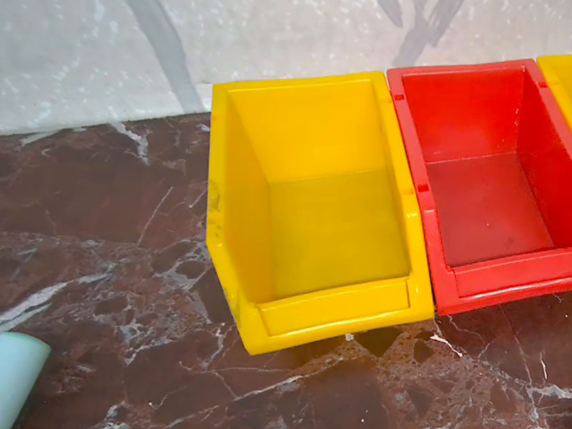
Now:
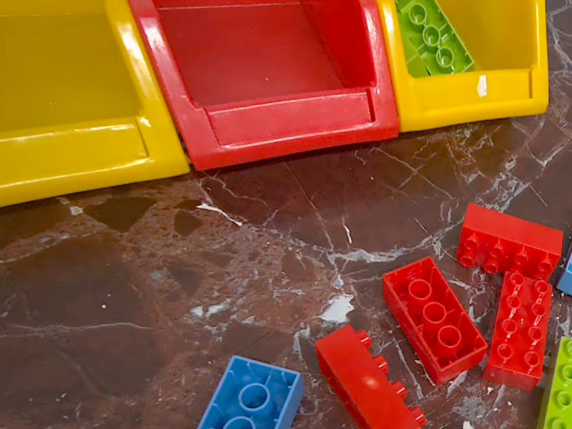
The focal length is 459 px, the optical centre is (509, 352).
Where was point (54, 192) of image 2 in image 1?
[345, 331]
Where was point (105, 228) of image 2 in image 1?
[367, 352]
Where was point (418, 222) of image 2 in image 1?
out of view
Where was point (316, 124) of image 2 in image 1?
[532, 278]
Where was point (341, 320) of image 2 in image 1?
out of view
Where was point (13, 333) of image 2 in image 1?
out of view
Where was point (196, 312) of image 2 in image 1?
out of view
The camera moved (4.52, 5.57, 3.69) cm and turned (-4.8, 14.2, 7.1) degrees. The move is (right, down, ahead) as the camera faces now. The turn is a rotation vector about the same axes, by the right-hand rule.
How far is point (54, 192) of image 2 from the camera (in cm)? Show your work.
In image 1: (345, 331)
Lens distortion: small, but non-square pixels can throw off triangulation
Depth ≈ 22.7 cm
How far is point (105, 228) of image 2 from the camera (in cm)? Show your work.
In image 1: (367, 352)
Lens distortion: small, but non-square pixels can throw off triangulation
Depth ≈ 25.2 cm
